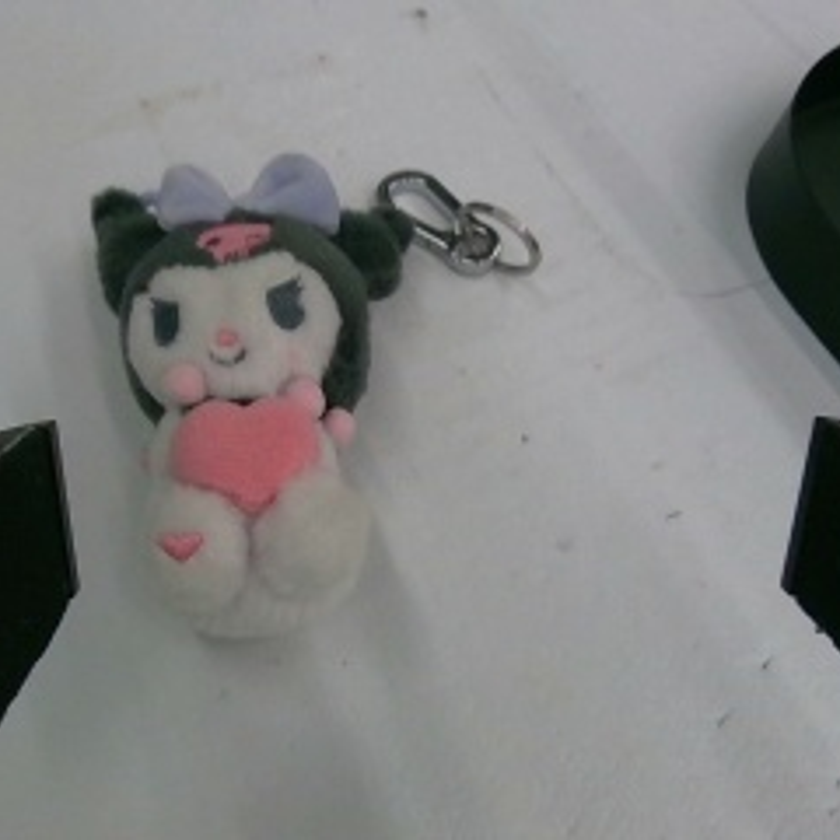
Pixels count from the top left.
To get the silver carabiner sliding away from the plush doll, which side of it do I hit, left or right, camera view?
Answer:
left
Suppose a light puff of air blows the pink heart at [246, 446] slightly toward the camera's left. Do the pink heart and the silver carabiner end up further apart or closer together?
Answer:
further apart
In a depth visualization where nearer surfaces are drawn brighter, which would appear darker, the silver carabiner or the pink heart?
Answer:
the silver carabiner
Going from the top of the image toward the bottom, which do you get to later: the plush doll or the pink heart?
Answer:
the pink heart
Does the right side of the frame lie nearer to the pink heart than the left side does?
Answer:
no
